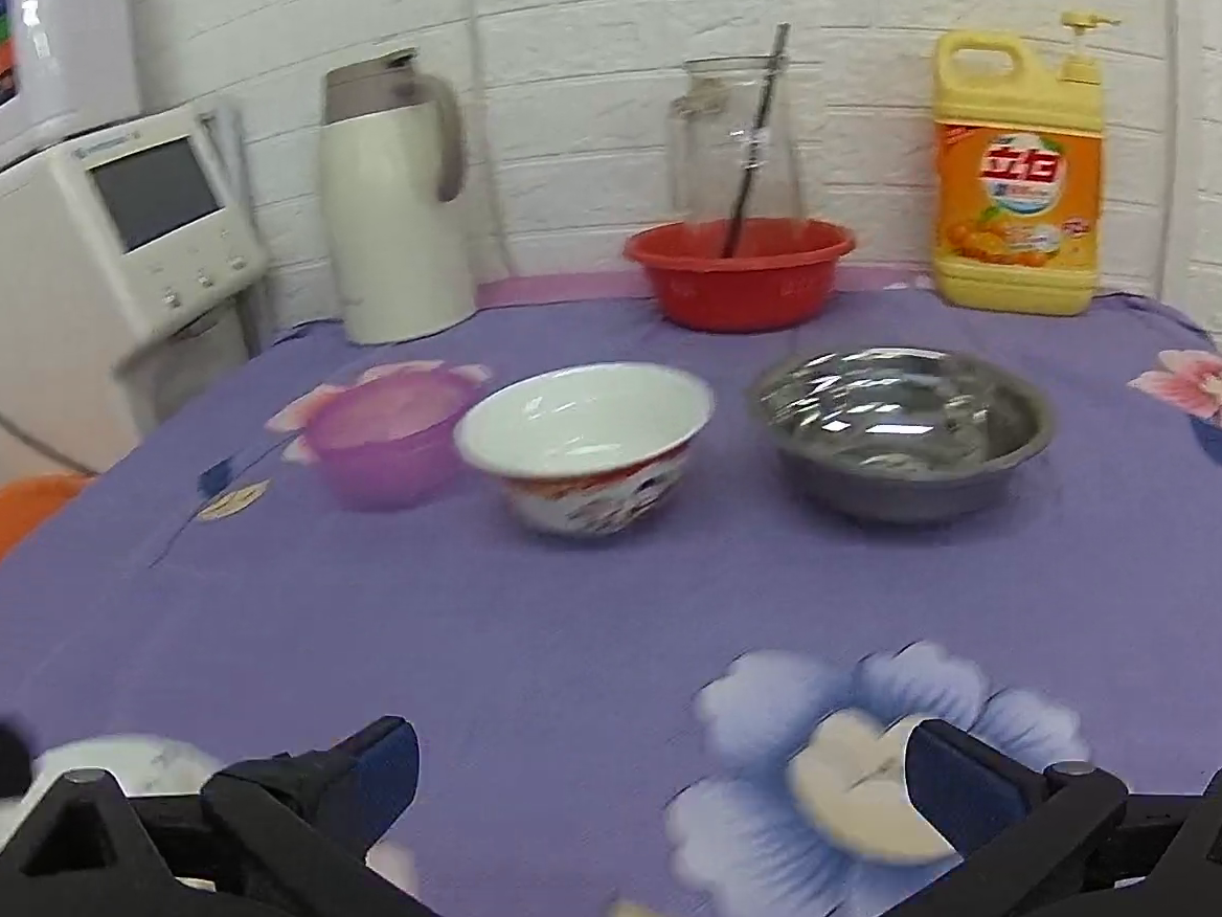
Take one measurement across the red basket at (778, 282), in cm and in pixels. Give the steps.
Physical size ≈ 13.7 cm
Edge pixels: (650, 280), (834, 271)
Apparent size = √((834 − 650)² + (280 − 271)²) = 184 px
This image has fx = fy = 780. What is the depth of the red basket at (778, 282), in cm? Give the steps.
Distance = focal length × physical size ÷ apparent size = 780 × 13.7 ÷ 184 = 58.1 cm
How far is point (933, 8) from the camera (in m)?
0.545
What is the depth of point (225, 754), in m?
0.249
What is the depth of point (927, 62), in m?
0.574
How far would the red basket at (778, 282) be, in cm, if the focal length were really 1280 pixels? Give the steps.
Distance = focal length × physical size ÷ apparent size = 1280 × 13.7 ÷ 184 = 95.3 cm
